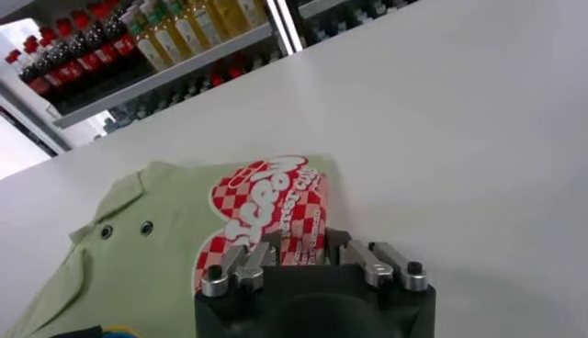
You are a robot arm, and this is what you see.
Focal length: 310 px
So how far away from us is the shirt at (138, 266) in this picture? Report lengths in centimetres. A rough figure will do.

That's 29 centimetres.

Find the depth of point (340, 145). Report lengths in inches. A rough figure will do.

About 12 inches from the camera.

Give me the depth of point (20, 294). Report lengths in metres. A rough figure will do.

Roughly 0.34 metres from the viewpoint.

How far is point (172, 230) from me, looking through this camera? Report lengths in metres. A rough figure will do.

Its depth is about 0.30 metres.

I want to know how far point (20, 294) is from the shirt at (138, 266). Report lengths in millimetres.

About 180 millimetres, straight-line.

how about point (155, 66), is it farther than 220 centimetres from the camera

Nope

